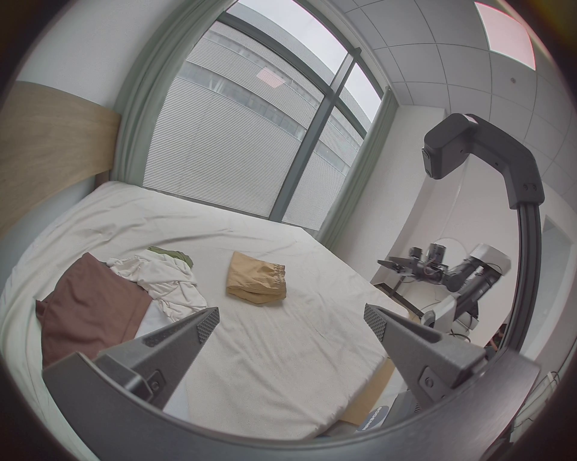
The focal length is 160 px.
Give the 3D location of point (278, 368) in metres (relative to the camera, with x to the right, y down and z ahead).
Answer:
(-0.026, 0.359, 0.322)

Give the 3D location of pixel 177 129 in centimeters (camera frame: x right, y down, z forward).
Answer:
(-87.2, -79.6, 92.3)

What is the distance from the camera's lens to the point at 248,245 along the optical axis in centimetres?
88.7

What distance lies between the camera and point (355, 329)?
56.8 centimetres

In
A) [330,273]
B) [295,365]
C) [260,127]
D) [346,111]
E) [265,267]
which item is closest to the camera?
[295,365]

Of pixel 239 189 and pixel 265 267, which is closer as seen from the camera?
pixel 265 267

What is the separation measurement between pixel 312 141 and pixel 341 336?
1.67m

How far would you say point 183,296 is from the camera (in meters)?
0.36

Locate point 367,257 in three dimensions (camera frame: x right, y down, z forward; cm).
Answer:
(108.6, 36.7, 198.7)

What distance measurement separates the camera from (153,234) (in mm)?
538

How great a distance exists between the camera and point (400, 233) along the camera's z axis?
173.8 cm

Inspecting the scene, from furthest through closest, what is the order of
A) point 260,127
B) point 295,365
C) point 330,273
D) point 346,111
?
point 346,111
point 260,127
point 330,273
point 295,365

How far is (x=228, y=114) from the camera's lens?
1.08 m

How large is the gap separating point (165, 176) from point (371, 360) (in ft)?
5.61

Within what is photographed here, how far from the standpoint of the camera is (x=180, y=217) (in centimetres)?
79.1

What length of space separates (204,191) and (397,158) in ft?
7.97

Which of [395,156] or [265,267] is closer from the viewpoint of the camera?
[265,267]

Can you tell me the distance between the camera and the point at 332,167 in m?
1.84

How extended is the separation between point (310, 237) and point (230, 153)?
1.18 m

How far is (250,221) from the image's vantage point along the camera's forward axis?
132.9 centimetres

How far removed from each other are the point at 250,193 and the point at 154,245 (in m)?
1.15

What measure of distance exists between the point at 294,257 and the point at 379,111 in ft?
7.73

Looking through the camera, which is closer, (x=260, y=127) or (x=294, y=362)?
(x=294, y=362)
